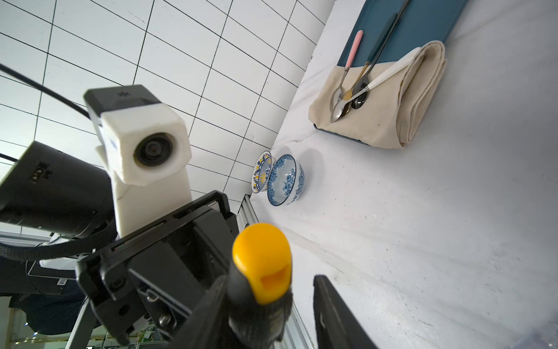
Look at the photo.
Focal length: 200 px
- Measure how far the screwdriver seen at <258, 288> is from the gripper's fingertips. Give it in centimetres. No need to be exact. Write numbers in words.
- Three centimetres.
